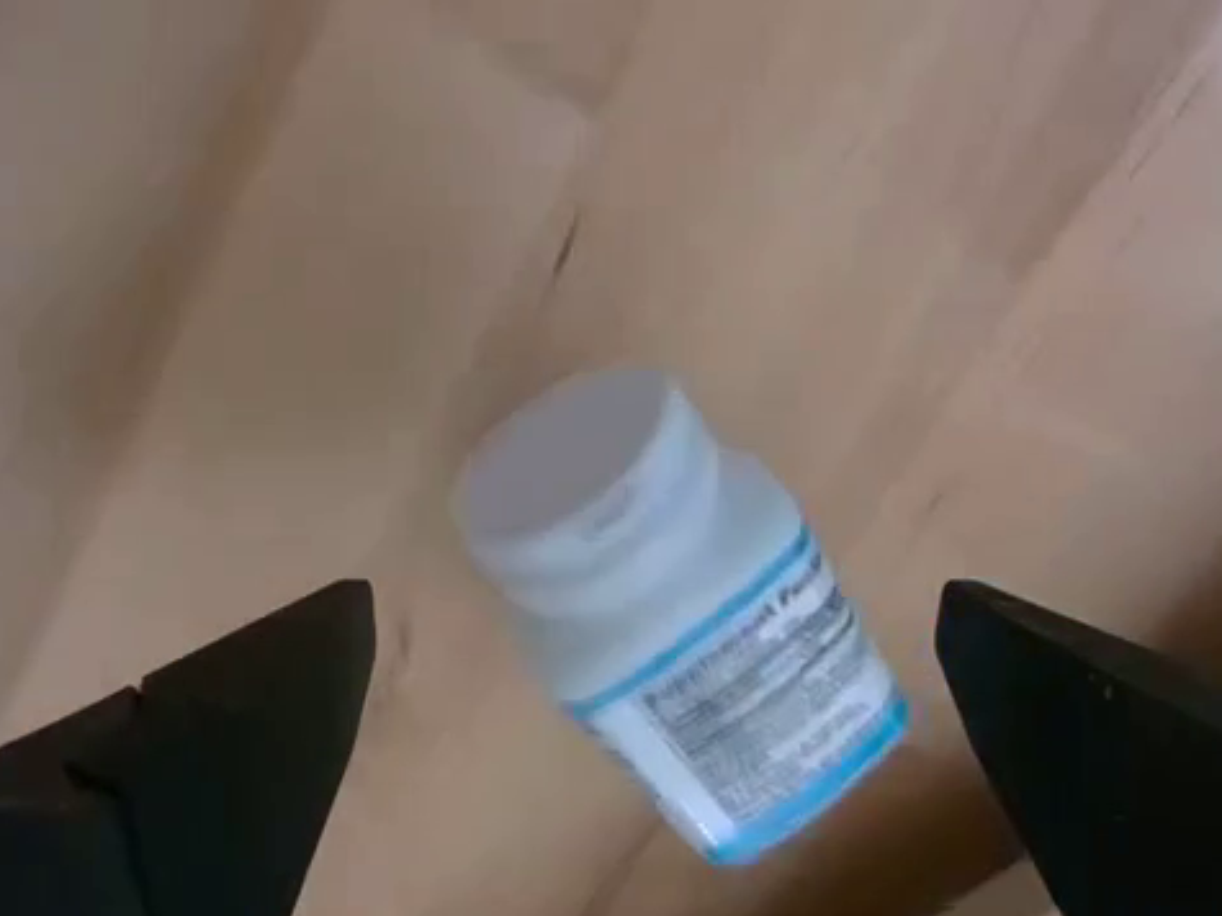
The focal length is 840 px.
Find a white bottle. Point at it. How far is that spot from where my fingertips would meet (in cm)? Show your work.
Where the fingertips would meet: at (670, 611), depth: about 10.9 cm
White bottle: at (636, 536), depth: about 11.6 cm
Ahead = object depth - fingertip depth = 11.6 - 10.9 = 0.7 cm
Right of the fingertips: about -0.4 cm
Down from the fingertips: about -0.9 cm
Total distance = sqrt(ahead^2 + right^2 + down^2) = sqrt(0.7^2 + (-0.4)^2 + (-0.9)^2) = 1.2 cm
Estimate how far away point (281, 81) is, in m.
0.113
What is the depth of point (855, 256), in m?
0.150
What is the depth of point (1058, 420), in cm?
18.3
